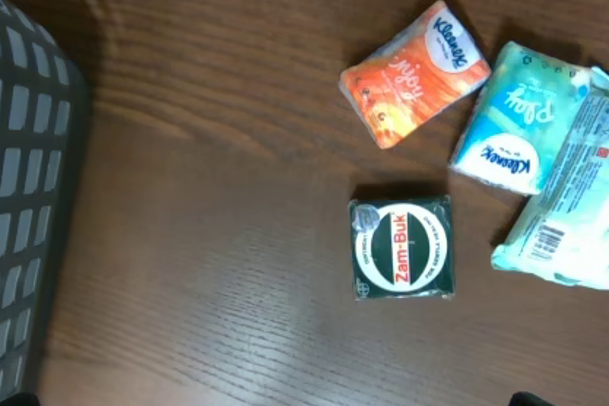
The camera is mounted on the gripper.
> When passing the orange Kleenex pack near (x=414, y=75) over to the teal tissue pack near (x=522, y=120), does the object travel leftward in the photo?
No.
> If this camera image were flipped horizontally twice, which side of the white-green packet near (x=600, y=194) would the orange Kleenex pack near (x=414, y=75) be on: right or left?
Left.
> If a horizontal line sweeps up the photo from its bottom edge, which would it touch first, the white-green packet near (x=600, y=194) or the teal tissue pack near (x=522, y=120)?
The white-green packet.
